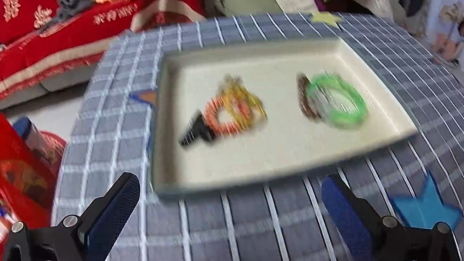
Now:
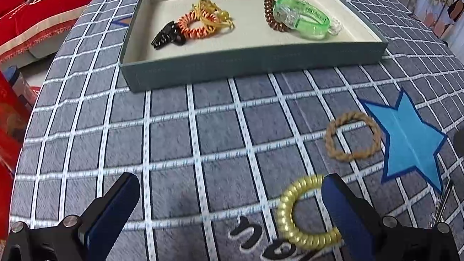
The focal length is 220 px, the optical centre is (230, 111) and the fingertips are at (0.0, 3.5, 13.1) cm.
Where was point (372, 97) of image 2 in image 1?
[400, 189]
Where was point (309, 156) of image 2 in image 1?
out of view
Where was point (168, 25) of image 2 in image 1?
[194, 115]
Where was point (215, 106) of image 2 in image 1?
[254, 223]
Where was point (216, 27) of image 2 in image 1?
[248, 120]
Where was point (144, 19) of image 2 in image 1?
[165, 102]
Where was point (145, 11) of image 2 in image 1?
[165, 91]
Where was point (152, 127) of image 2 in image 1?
[192, 246]
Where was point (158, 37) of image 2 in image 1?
[185, 133]
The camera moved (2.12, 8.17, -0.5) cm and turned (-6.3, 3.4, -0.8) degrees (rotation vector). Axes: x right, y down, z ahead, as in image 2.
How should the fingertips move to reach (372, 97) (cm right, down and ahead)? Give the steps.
In image 1: (400, 189)
Lens distortion: too large to triangulate
Estimated depth ~ 19.5 cm
Right of the camera ~ 14.9 cm
Down from the camera ~ -1.5 cm
Offset = (right, down, depth) - fingertips = (14.9, -1.5, 19.5) - (0.0, 3.5, 13.1) = (14.9, -5.0, 6.4) cm
Would closing now pinch that exact spot? no
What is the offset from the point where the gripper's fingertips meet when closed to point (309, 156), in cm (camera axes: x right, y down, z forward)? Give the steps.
In image 1: out of view, so can't triangulate
Estimated depth ~ 15.7 cm
Right of the camera ~ 6.0 cm
Down from the camera ~ 3.4 cm
Offset = (right, down, depth) - fingertips = (6.0, 3.4, 15.7) - (0.0, 3.5, 13.1) = (6.0, -0.1, 2.6) cm
Would closing now pinch that exact spot? no
